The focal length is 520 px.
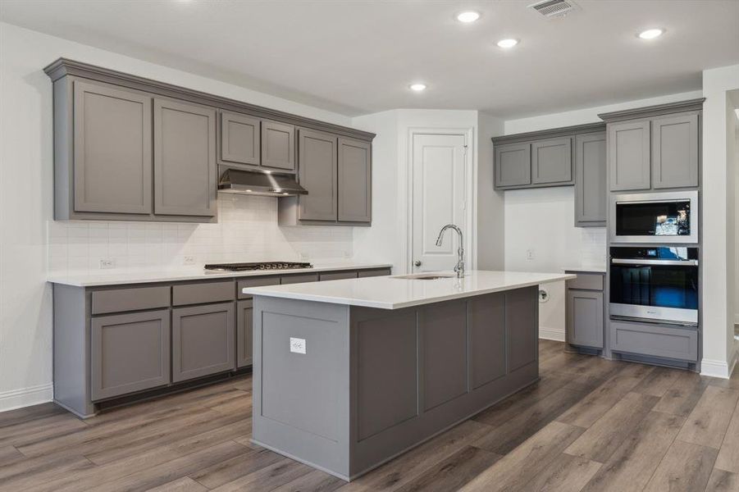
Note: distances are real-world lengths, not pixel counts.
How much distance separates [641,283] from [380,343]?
128 inches

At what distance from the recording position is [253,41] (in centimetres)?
387

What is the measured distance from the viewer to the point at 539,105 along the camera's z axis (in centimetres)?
567

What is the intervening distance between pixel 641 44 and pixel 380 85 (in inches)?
86.8

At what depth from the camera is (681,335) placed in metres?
4.66

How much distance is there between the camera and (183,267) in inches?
180

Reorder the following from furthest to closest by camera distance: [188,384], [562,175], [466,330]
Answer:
[562,175]
[188,384]
[466,330]

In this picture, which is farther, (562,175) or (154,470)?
(562,175)

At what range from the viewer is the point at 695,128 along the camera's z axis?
4.61 m

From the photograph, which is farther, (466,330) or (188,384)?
(188,384)

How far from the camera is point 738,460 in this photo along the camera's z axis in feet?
9.10

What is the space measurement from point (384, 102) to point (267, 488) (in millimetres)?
4161

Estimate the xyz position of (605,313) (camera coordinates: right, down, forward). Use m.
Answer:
(2.31, 0.66, 5.12)

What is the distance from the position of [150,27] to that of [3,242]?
5.83 feet

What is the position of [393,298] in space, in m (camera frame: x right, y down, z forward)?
(0.11, 0.25, 2.49)

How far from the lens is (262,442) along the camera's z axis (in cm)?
296

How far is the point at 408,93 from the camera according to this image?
5227 millimetres

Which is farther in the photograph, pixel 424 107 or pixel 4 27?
pixel 424 107

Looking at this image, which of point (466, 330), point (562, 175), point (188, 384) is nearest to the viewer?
point (466, 330)

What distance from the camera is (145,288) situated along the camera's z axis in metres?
3.68

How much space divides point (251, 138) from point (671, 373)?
426 cm

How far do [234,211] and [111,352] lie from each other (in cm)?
185

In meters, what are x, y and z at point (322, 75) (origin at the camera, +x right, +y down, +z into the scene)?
(-0.42, -1.52, 4.68)
